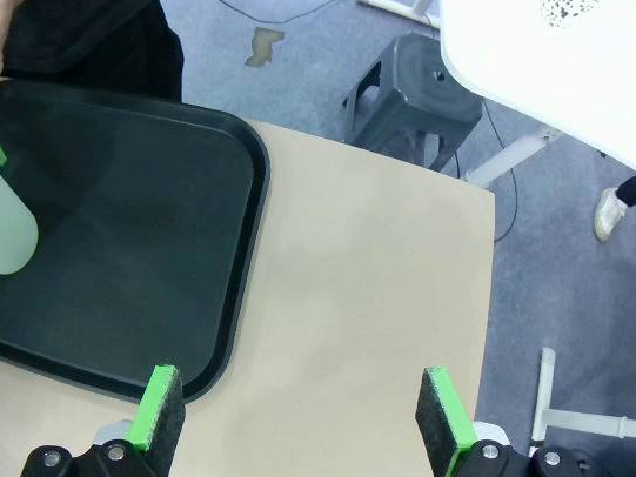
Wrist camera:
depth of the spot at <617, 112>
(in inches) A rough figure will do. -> Its depth is about 21 in.
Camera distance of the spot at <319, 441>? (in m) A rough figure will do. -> It's about 0.34 m away.
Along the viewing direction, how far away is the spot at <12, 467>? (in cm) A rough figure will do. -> Roughly 27 cm.
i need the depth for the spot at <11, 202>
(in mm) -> It's 262 mm away.
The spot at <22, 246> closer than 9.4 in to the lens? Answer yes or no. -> no
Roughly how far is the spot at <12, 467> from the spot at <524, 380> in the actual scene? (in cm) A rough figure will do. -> My estimate is 143 cm.
